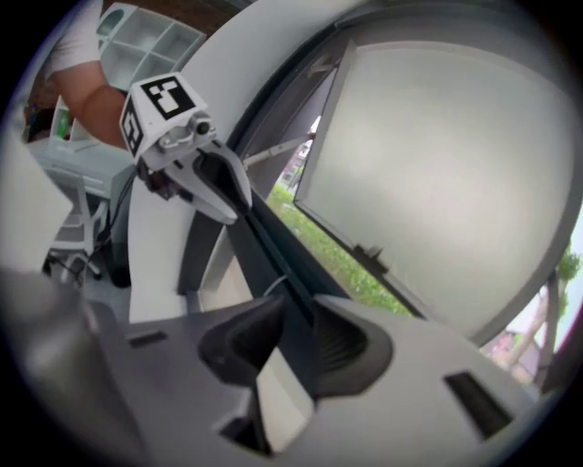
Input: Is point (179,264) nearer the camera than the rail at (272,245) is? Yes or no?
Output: No.
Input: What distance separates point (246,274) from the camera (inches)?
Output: 8.7
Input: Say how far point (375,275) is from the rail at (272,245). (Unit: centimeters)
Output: 32.1
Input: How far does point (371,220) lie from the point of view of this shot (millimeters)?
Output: 380
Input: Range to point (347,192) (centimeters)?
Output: 44.1
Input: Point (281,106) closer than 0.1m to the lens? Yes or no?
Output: No.
